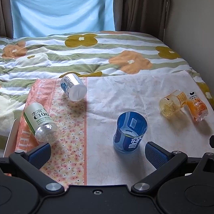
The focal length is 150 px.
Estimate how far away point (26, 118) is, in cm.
35.5
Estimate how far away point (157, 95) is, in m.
0.483
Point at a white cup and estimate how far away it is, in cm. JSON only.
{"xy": [73, 87], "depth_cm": 42.1}
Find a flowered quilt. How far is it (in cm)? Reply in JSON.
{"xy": [71, 56], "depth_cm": 98.9}
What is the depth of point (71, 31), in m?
1.490
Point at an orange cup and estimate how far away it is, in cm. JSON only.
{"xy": [197, 108], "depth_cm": 38.1}
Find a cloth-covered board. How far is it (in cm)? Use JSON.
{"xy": [100, 167], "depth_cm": 32.4}
